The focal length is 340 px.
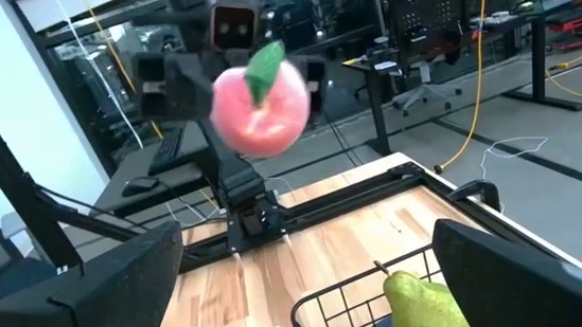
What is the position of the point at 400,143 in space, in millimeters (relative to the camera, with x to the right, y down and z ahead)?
(969, -177, 3080)

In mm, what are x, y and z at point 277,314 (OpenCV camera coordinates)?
(-21, 234, 520)

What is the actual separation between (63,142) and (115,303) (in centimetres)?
363.9

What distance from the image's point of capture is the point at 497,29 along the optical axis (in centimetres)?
236.6

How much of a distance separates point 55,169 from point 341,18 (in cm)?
310.7

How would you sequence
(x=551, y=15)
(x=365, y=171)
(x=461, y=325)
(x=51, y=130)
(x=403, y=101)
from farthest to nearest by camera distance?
1. (x=403, y=101)
2. (x=51, y=130)
3. (x=551, y=15)
4. (x=365, y=171)
5. (x=461, y=325)

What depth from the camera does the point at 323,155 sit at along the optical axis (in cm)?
331.5

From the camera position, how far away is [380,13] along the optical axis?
3.627 m

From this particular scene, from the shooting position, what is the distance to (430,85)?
3723mm

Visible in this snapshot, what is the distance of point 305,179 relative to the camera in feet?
9.738

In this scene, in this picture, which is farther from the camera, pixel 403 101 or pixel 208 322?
pixel 403 101

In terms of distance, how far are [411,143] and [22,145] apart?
10.622 feet

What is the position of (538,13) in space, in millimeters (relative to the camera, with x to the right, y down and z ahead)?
(1692, -1031, 2411)

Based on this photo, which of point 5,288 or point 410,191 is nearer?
point 410,191

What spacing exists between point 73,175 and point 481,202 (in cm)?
341.9

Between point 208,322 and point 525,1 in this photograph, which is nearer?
point 208,322

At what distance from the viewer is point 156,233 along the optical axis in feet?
0.300

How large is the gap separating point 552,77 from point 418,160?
1.872m

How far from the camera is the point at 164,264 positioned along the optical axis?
9.0cm

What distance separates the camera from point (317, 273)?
1.896 feet

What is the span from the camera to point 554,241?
5.263 ft

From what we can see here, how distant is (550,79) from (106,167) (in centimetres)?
447.2

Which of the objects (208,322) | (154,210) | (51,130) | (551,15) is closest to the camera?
(208,322)
